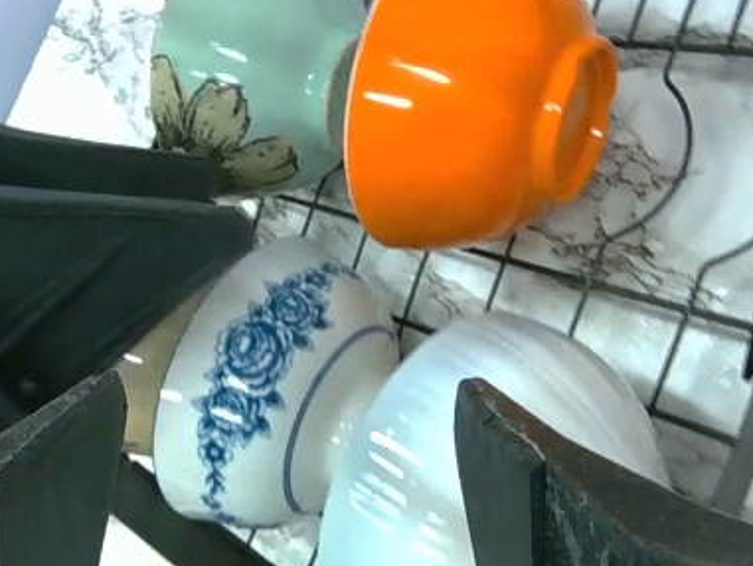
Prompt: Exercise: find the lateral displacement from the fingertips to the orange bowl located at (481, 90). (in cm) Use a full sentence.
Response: The lateral offset of the orange bowl located at (481, 90) from the gripper fingertips is 5.6 cm to the right.

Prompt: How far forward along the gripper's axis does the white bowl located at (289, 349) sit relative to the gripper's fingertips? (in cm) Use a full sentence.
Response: Along the gripper's pointing direction, the white bowl located at (289, 349) lies ahead of the fingertips by 7.1 cm.

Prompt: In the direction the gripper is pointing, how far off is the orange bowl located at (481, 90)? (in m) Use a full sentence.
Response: The approach-axis offset between the TCP and the orange bowl located at (481, 90) is 0.113 m.

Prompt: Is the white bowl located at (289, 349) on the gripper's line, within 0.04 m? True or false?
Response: false

